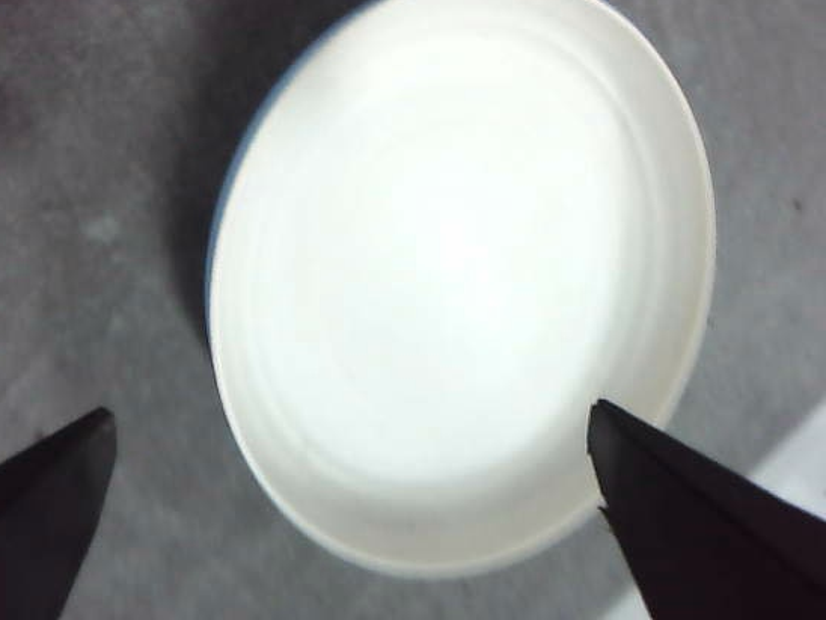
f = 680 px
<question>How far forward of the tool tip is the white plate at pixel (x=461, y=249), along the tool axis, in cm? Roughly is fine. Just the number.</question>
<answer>14</answer>
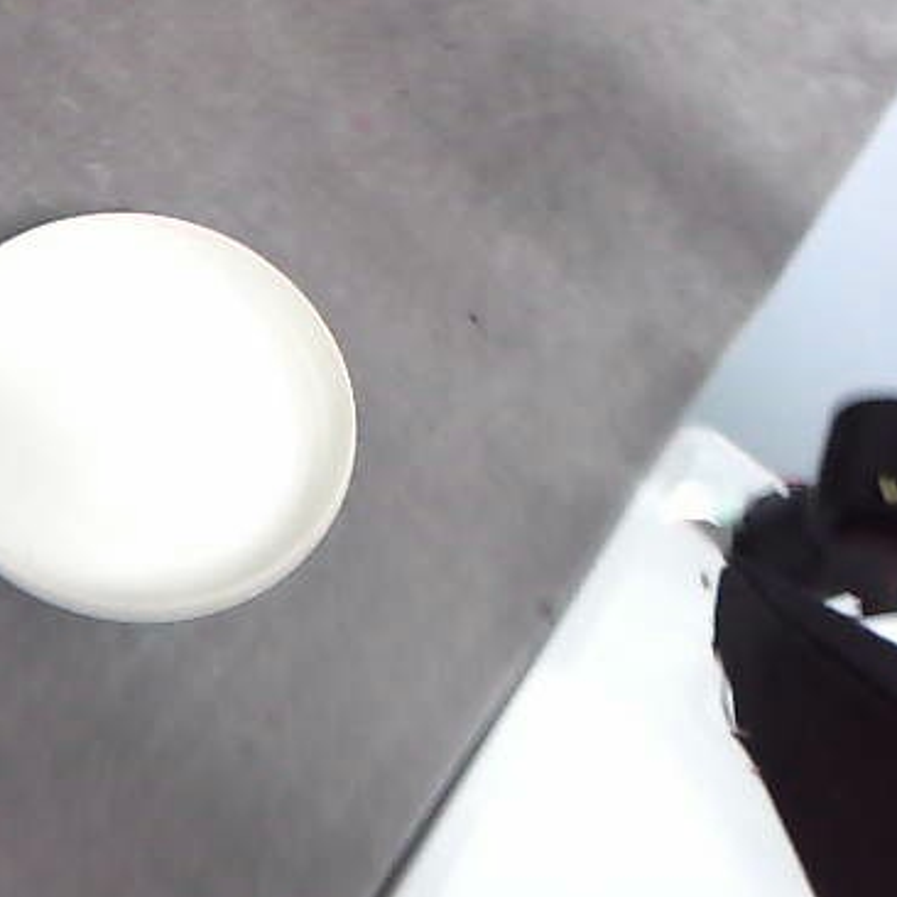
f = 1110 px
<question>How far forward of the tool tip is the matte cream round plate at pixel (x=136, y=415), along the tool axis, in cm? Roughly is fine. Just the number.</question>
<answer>38</answer>
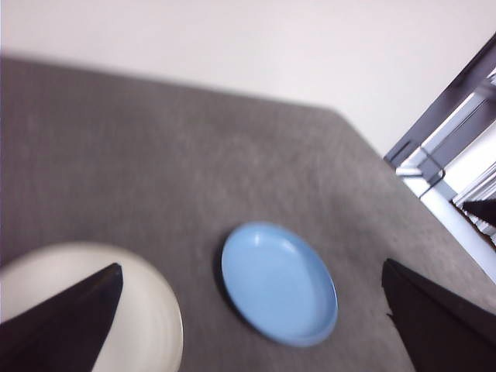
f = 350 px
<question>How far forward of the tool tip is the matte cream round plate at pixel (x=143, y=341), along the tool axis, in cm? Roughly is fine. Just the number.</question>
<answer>20</answer>
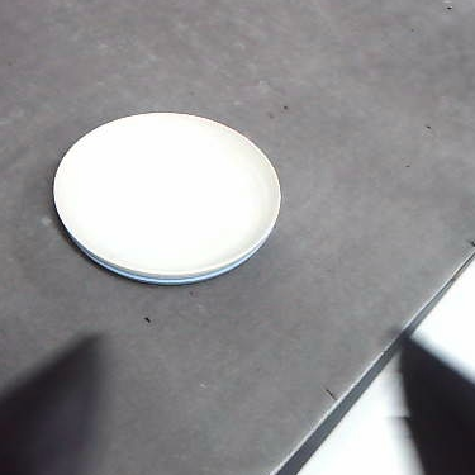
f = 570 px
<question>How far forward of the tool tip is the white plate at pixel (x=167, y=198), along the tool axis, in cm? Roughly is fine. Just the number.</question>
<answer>41</answer>
